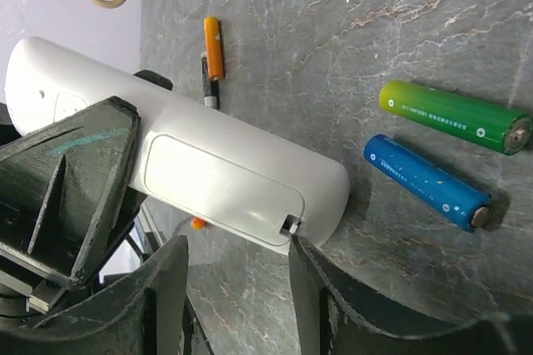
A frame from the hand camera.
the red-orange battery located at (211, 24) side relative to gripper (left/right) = left
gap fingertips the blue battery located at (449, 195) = 7.6 centimetres
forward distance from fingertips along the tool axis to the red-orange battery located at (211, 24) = 17.7 centimetres
